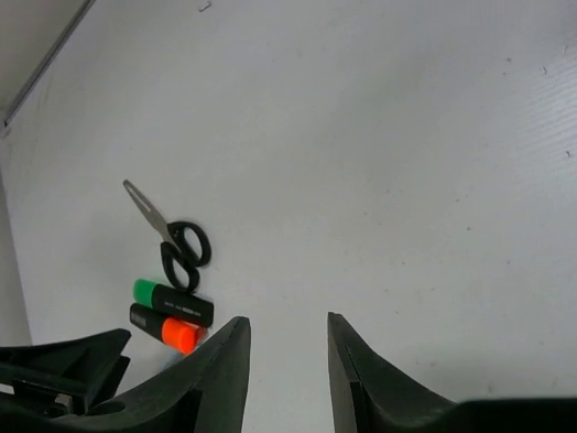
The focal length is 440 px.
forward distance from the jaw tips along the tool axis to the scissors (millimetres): 190
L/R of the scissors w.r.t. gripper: left
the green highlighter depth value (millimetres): 402
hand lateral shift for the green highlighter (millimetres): left: 121
